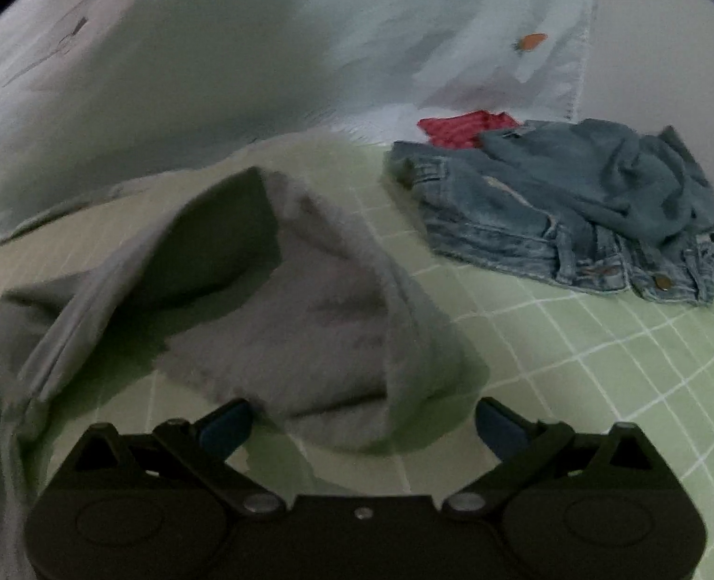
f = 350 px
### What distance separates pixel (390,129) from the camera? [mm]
429

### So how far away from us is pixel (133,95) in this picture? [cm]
30

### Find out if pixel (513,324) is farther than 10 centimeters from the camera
Yes.

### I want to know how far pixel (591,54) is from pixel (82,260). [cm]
72

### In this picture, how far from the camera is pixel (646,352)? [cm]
16

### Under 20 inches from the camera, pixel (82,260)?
Yes.

